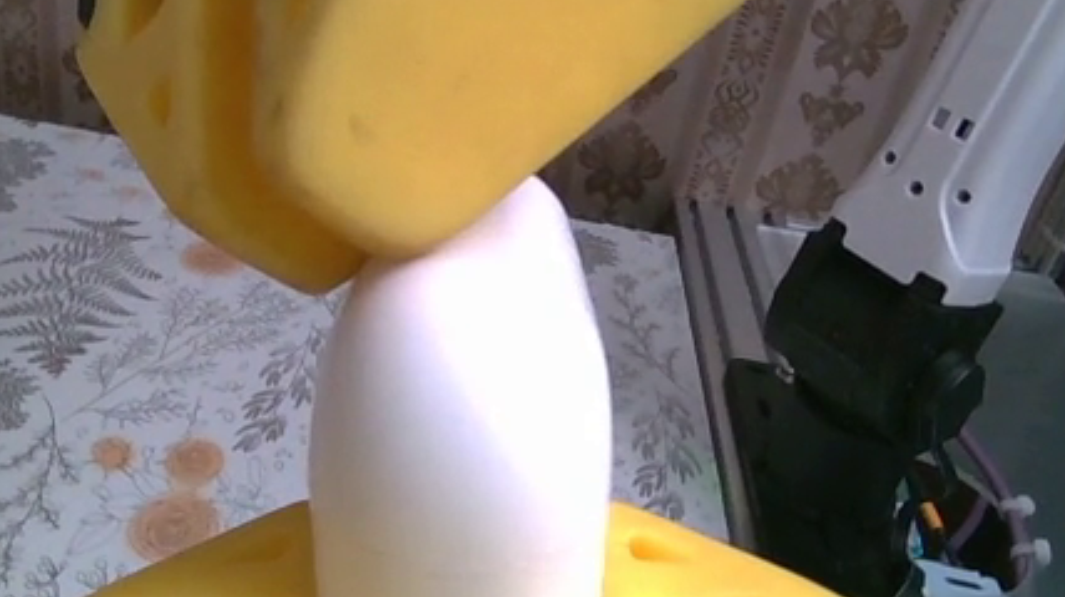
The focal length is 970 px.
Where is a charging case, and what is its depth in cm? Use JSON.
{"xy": [451, 473], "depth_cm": 6.0}
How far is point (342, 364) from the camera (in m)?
0.07
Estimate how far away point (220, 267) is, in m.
0.60
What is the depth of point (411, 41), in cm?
6.2
